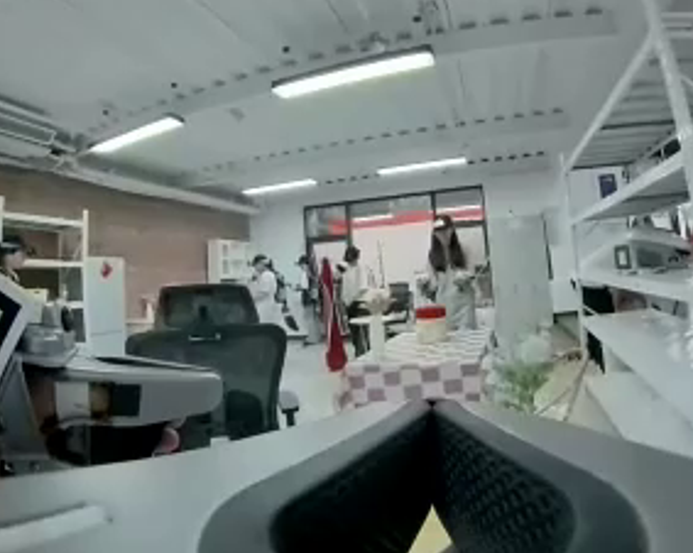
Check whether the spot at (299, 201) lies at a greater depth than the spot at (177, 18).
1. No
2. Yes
2. Yes
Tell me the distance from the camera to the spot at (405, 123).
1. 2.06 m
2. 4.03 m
2. 4.03 m
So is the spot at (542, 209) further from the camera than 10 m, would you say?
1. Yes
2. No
2. No
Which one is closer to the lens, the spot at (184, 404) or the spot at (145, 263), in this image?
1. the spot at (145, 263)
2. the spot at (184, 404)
2. the spot at (184, 404)
